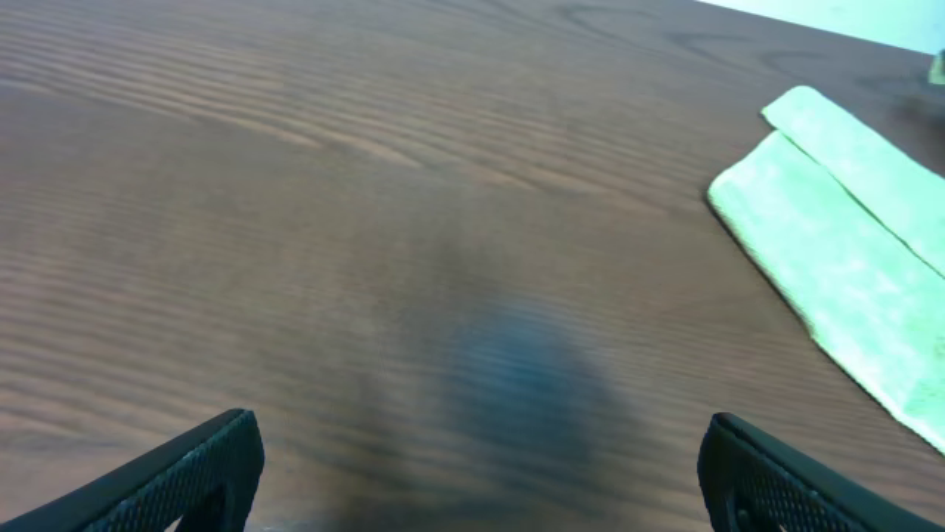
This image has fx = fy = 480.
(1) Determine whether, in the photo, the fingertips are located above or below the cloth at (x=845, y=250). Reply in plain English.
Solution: The fingertips appear below the cloth at (x=845, y=250) in the photo.
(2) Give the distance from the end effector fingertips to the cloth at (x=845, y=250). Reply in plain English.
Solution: The Euclidean distance from the gripper fingertips to the cloth at (x=845, y=250) is 329 millimetres.
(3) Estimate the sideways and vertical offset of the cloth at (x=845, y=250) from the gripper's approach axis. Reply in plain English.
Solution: The alignment correction needed for the cloth at (x=845, y=250) in the end effector's frame is 243 millimetres to the right and 55 millimetres down.
